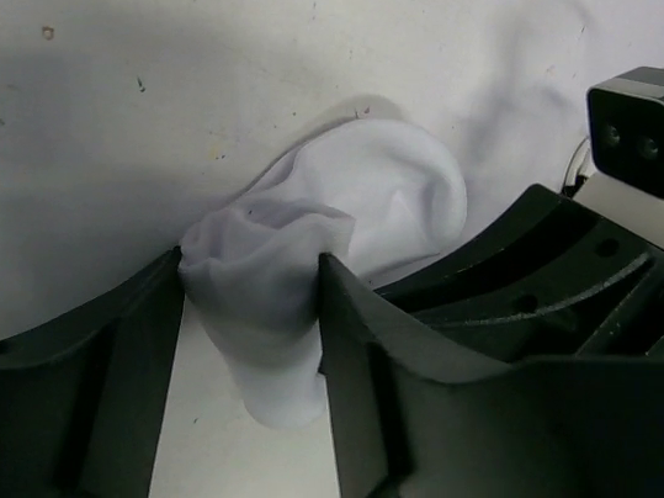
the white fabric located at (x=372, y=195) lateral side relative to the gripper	right
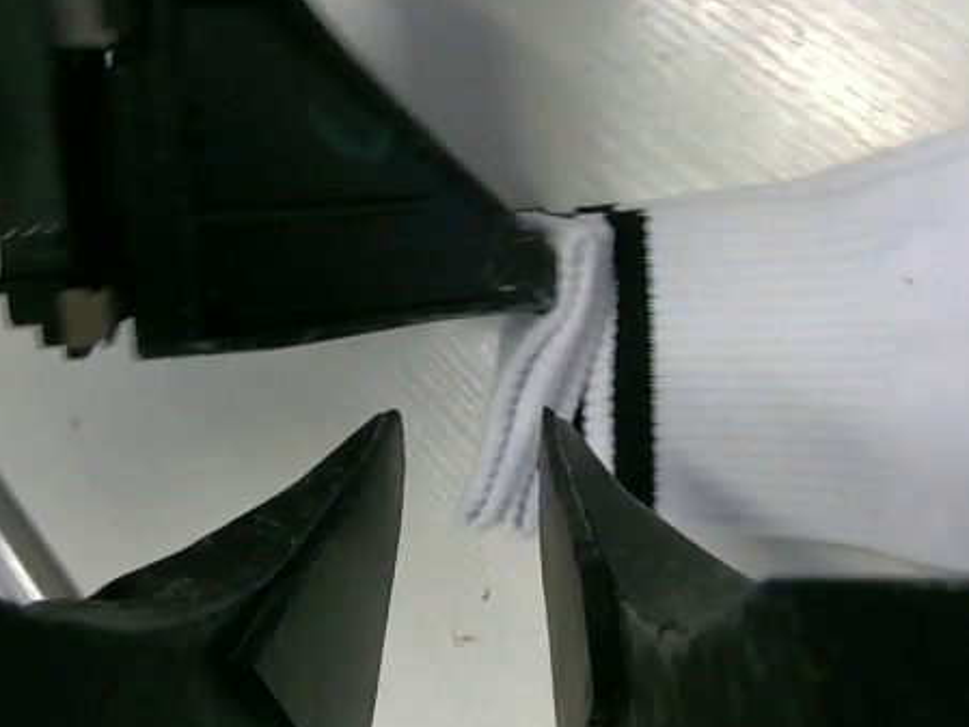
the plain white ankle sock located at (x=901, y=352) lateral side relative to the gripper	right
